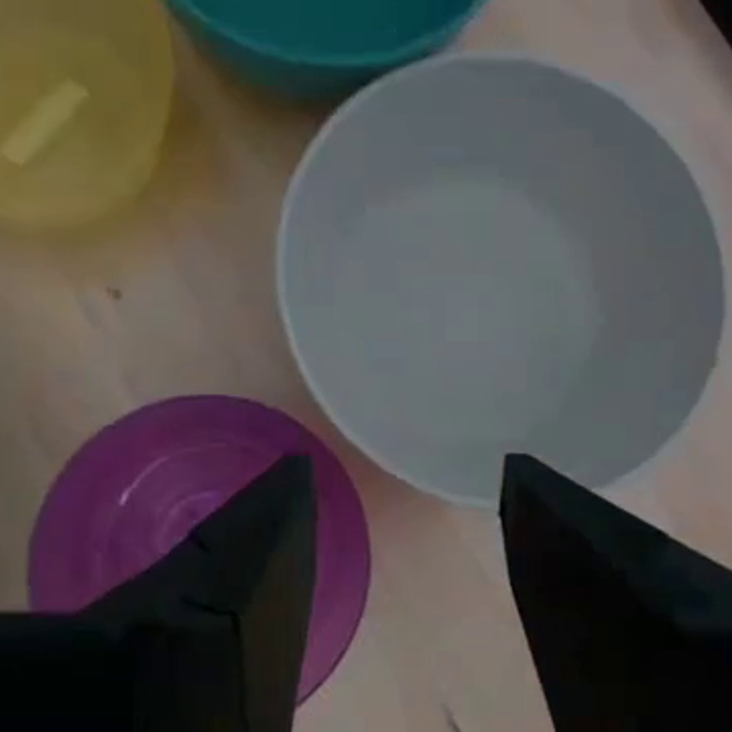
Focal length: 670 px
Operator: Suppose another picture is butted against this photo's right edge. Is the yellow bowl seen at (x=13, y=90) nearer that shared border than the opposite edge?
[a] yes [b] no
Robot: b
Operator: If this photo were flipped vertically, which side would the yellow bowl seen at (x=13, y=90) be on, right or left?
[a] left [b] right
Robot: a
